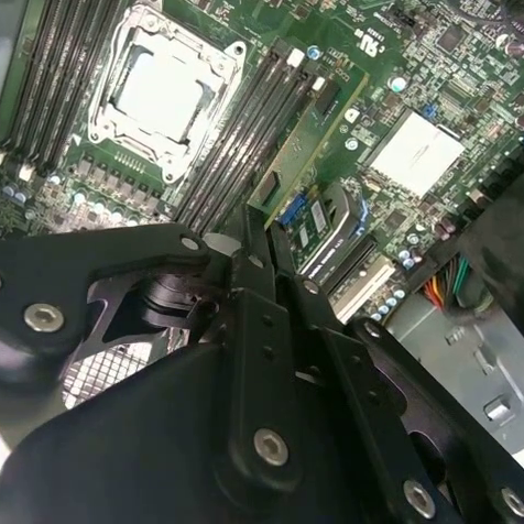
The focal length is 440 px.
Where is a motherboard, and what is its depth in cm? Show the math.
Location: (358, 117)
Edges: (10, 68), (494, 185)
Size in pixels = sqrt((494 - 10)^2 + (185 - 68)^2) = 498 px
True size ≈ 32.2 cm
Depth = focal length * true size / size in pixels = 440 * 32.2 / 498 = 28.4 cm
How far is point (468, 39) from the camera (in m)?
0.25
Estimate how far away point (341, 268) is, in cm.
33.5
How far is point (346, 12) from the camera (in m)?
0.24
